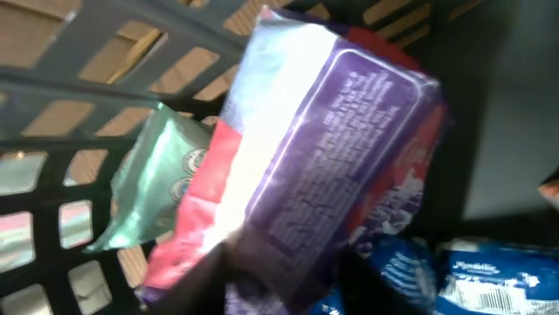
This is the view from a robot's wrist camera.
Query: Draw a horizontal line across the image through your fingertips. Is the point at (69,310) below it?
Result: Yes
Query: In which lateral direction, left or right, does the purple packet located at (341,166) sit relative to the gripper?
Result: Right
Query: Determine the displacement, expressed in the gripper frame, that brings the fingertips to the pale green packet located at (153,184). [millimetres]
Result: Left: 53 mm, then up: 10 mm, then forward: 31 mm
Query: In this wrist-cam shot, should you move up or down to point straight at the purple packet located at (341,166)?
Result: Up
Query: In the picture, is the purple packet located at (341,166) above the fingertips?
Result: Yes
